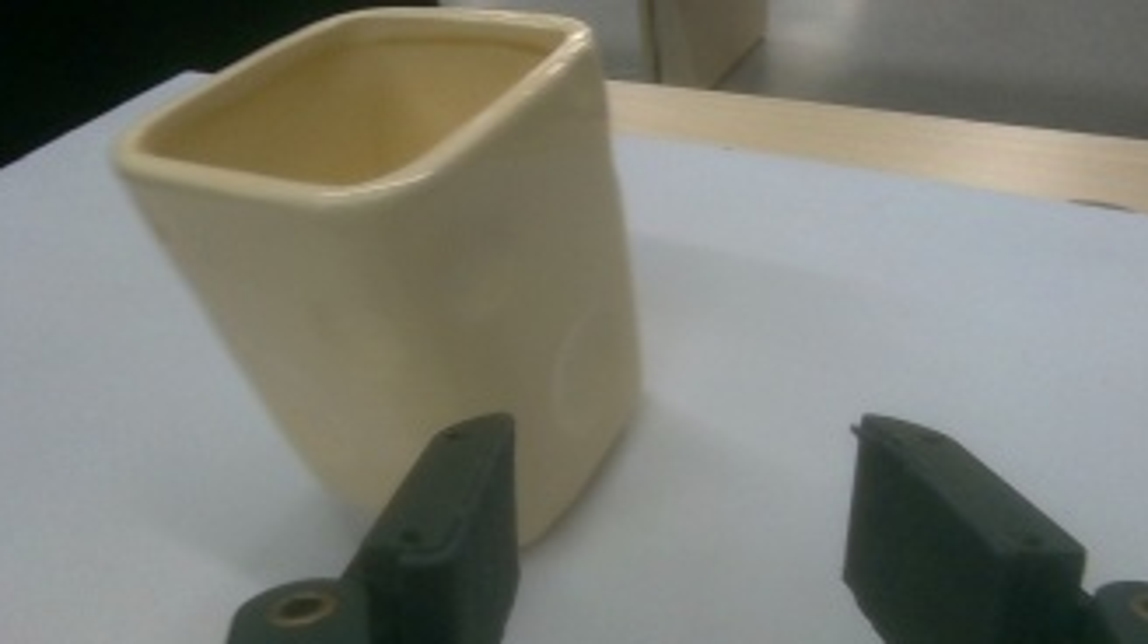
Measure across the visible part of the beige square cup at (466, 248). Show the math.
True span ≈ 9.9 cm
Edges: (255, 383), (612, 156)
Span in pixels = √((612 - 255)² + (383 - 156)²) = 423 px
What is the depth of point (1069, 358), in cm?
23.1
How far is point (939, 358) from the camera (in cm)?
23.8
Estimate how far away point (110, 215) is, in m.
0.376
